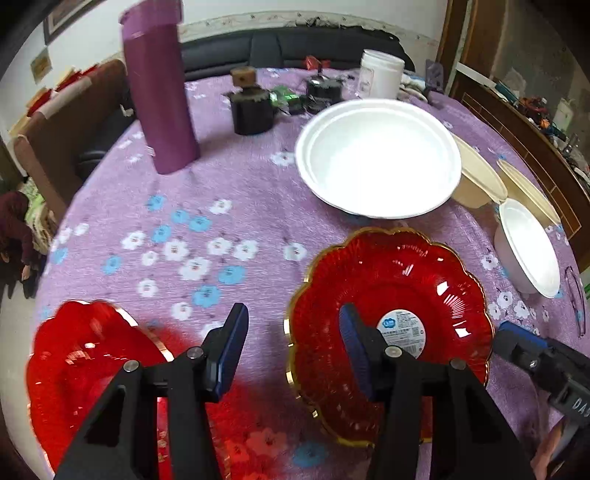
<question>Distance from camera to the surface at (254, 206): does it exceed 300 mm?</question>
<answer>Nope</answer>
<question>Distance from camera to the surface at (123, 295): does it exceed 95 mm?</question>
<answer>Yep</answer>
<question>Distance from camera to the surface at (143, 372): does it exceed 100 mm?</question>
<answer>Nope</answer>
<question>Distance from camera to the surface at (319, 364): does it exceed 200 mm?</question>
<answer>Nope</answer>
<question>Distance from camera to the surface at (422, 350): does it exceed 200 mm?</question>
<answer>Nope</answer>
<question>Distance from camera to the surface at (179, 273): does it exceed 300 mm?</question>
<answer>Nope</answer>
